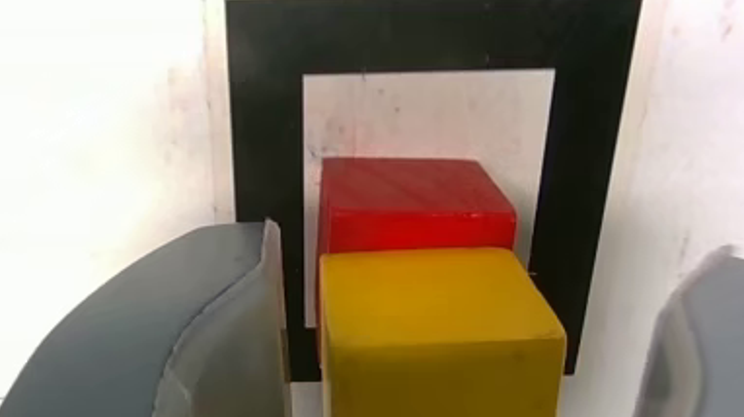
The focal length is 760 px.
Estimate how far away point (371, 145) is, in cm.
19.3
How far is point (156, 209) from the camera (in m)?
0.20
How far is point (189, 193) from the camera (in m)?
0.20
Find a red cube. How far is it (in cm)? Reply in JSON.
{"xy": [382, 203], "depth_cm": 16.6}
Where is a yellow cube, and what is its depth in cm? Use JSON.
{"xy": [443, 347], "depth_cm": 12.9}
